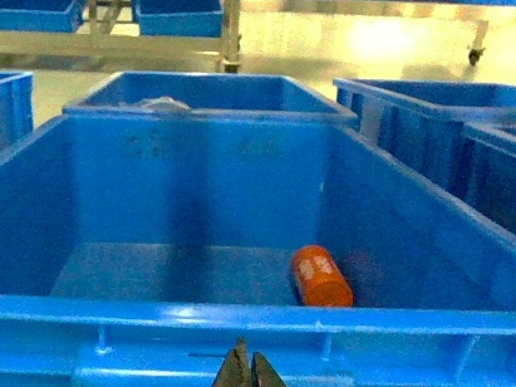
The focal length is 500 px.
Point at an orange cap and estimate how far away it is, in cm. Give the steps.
Pixel: (322, 284)
Opposite edges: (298, 286), (340, 272)
Apparent size = sqrt((340 - 298)^2 + (286 - 272)^2) = 44 px
Physical size: about 4.1 cm
Depth = focal length * physical size / apparent size = 500 * 4.1 / 44 = 46.6 cm
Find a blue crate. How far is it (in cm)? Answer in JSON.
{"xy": [34, 328], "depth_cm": 18.3}
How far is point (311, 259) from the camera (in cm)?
50.3
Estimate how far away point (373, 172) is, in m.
0.44
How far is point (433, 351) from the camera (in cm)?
18.6
